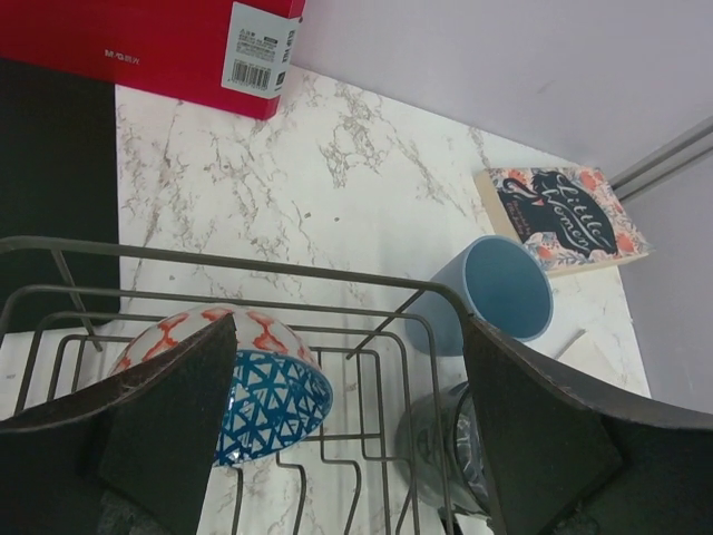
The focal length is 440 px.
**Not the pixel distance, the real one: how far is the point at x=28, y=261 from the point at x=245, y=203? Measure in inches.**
6.1 inches.

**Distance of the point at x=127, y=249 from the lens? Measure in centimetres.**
20.1 centimetres.

